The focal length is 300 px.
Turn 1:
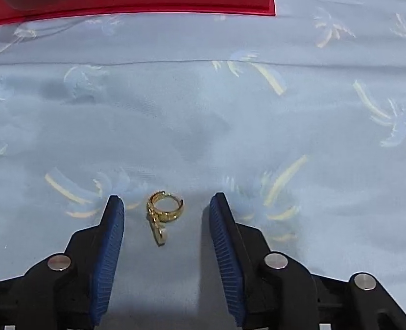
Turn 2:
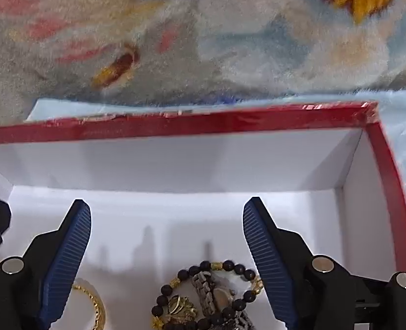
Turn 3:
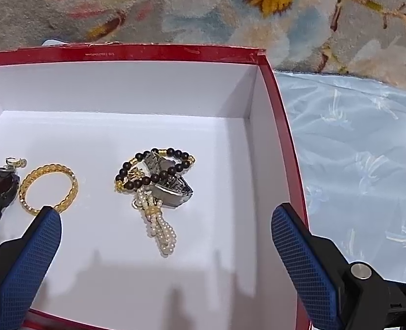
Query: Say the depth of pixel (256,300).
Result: 21.7 cm
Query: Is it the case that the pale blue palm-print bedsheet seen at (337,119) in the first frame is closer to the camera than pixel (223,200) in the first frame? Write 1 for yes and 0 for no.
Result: 0
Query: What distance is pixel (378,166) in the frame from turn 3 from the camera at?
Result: 30.8 cm
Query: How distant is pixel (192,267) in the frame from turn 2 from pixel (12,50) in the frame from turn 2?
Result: 21.7 cm
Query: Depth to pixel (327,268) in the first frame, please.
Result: 11.6 cm
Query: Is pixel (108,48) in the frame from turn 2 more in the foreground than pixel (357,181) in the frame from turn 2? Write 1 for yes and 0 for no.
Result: 0
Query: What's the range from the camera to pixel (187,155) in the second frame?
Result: 19.4 cm
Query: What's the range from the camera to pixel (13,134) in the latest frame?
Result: 30.8 cm
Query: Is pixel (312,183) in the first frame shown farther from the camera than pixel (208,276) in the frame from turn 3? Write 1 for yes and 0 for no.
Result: 0
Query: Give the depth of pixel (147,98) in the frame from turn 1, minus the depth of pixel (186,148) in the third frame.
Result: -14.6 cm
